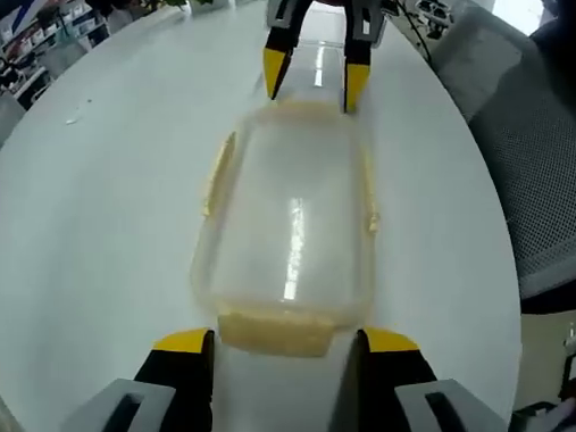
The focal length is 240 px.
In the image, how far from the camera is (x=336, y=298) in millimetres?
137

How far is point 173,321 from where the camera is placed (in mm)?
131

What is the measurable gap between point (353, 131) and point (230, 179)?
11.9 centimetres

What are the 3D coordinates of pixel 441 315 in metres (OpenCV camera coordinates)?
(0.101, 0.066, 0.126)

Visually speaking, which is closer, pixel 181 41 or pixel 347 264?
pixel 347 264

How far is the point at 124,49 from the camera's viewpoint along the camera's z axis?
439 mm

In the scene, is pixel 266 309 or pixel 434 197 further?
pixel 434 197

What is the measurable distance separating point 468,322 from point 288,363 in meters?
0.127

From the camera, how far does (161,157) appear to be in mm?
199

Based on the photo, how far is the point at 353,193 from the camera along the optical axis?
0.567 feet

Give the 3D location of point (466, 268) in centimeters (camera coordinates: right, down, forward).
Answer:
(13.3, 3.9, 14.0)

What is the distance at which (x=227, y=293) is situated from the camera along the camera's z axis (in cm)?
14.0

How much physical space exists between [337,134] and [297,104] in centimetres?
6.0

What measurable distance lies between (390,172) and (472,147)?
0.129 meters

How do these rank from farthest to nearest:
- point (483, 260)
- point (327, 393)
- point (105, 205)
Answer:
1. point (105, 205)
2. point (483, 260)
3. point (327, 393)

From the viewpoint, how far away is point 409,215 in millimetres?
163

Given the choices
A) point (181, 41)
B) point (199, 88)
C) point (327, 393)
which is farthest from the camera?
point (181, 41)

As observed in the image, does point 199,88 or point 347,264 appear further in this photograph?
point 199,88

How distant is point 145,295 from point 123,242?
5.0 centimetres

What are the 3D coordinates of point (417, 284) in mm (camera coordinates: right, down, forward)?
(85, 45, 138)

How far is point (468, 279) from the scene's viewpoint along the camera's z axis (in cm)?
13.6

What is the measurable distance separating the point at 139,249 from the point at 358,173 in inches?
7.06

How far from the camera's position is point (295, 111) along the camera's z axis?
22.0 cm
